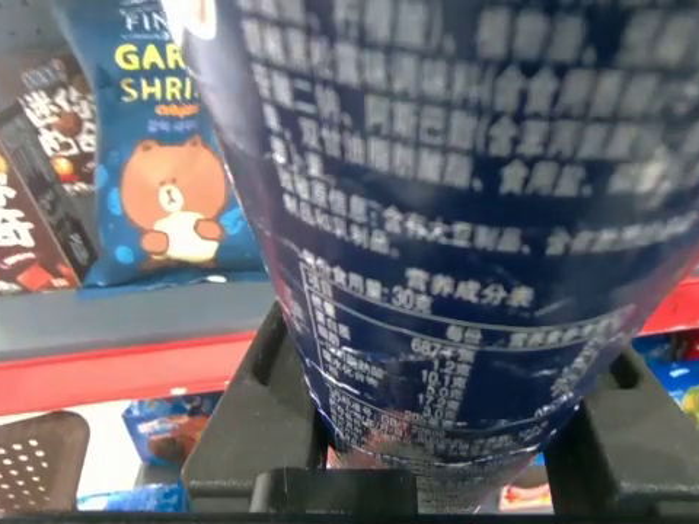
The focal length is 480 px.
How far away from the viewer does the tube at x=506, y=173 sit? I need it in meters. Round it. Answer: approx. 0.04 meters
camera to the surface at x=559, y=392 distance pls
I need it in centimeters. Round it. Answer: approx. 6 centimeters
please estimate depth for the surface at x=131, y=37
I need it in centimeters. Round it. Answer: approx. 36 centimeters
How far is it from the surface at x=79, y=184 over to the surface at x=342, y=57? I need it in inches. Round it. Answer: approx. 22 inches
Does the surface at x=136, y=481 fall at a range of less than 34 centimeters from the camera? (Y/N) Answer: N
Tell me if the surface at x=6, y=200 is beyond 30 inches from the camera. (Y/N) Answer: N
